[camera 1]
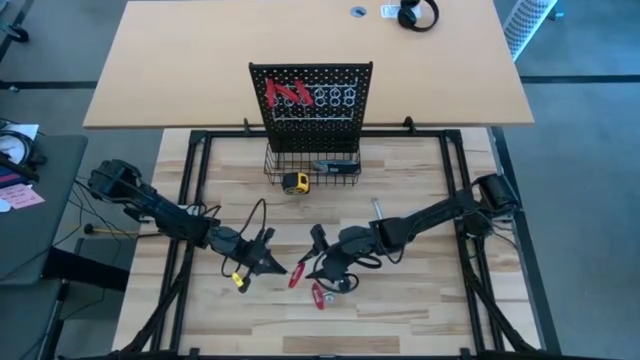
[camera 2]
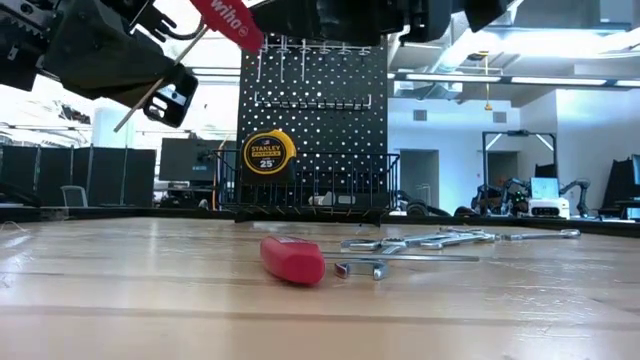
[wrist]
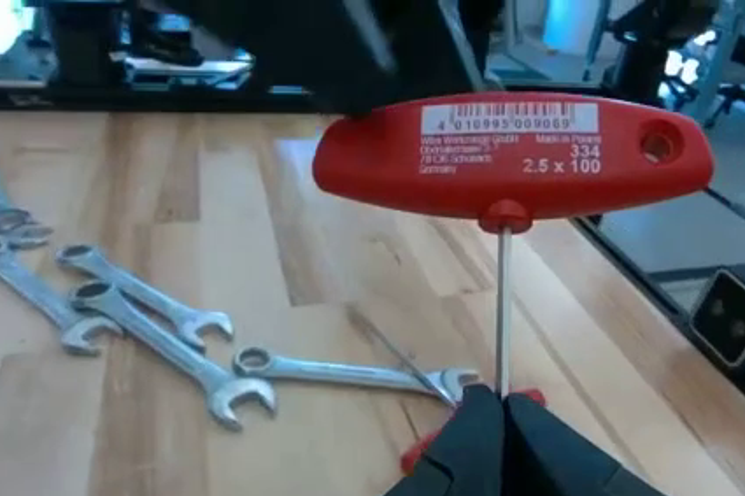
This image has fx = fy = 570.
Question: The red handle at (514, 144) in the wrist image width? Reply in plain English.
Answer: 1.0 inches wide.

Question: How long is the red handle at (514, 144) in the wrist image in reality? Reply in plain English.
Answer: I make the red handle at (514, 144) in the wrist image about 3.0 inches.

